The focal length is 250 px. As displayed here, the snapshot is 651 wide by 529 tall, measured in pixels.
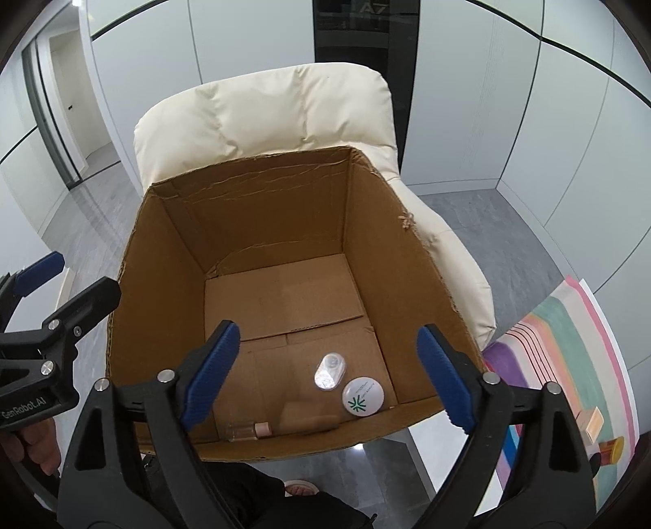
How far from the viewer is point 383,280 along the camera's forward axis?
29.3 cm

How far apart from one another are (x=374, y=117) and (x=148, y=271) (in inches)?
17.08

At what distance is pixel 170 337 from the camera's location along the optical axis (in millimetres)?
245

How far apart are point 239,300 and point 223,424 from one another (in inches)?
8.01

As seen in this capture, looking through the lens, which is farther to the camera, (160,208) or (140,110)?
(140,110)

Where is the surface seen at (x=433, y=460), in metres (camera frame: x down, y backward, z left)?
(0.251, -0.211, -0.131)

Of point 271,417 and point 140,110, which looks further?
point 140,110

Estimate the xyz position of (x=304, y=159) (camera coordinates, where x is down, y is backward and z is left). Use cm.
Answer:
(-12.1, -29.6, 2.7)

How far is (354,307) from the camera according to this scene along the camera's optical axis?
388 millimetres

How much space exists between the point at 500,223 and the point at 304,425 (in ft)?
4.300

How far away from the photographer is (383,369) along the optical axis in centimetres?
32.7

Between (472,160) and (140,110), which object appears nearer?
(140,110)

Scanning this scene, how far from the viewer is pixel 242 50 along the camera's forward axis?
0.540m

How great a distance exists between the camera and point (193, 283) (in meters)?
0.353

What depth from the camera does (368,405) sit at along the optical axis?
286mm

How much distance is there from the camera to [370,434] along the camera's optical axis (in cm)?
12.3

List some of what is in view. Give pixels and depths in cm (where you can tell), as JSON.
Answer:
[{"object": "soft cream chair", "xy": [260, 109], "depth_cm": 39.3}, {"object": "clear oval case", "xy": [329, 370]}, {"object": "striped mat", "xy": [570, 325]}, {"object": "round white tin", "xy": [363, 397], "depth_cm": 29.2}]

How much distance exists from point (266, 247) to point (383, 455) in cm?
65.7
